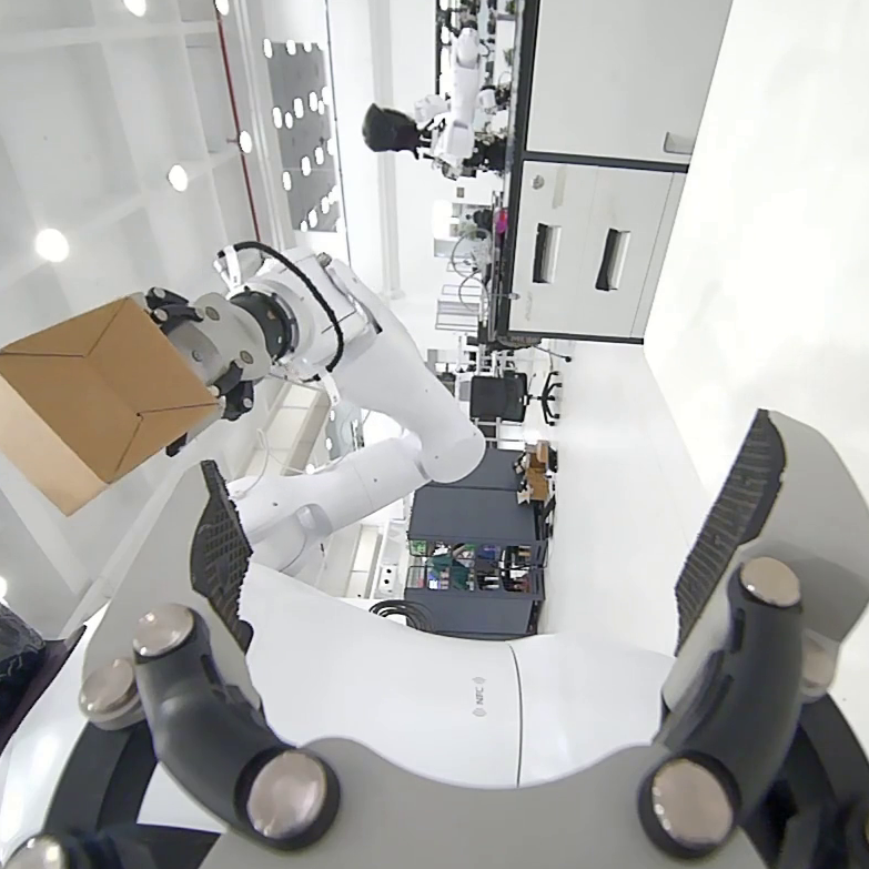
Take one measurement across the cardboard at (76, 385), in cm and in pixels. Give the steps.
Physical span ≈ 8.2 cm
Opposite edges: (39, 332), (134, 468)
Span in pixels = √((134 − 39)² + (468 − 332)²) = 166 px
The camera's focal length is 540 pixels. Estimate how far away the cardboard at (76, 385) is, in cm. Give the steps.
Distance = focal length × physical span ÷ span in pixels = 540 × 8.2 ÷ 166 = 26.7 cm
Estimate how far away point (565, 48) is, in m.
0.806
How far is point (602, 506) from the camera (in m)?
3.317
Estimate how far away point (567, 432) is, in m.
4.391
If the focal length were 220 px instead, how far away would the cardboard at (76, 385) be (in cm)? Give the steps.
Distance = focal length × physical span ÷ span in pixels = 220 × 8.2 ÷ 166 = 10.9 cm
